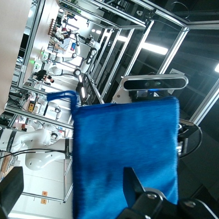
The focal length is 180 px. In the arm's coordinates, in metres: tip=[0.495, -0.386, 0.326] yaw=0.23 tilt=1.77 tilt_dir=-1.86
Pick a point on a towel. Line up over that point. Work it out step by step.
Towel: pixel (128, 155)
Spot straight below the gripper: (73, 178)
Gap right in the picture ≈ 0.019 m
Gap up in the picture ≈ -0.027 m (as if seen from straight overhead; perspective puts the point's pixel above the landing spot)
Picture right, in the arm's axes = (cos(yaw), sin(yaw)) = (cos(0.23), sin(0.23)) = (0.974, 0.228)
Picture up, in the arm's axes = (-sin(yaw), cos(yaw)) = (-0.228, 0.974)
Move = gap right × picture right + gap up × picture up = 0.019 × (0.974, 0.228) + (-0.027) × (-0.228, 0.974) = (0.025, -0.022) m
New position = tip + move = (0.495, -0.386) + (0.025, -0.022) = (0.520, -0.408) m
Distance to move = √(0.025² + (-0.022)²) = 0.033 m
Lined up already (within 0.02 m)? 0.033 ≥ 0.02, so no
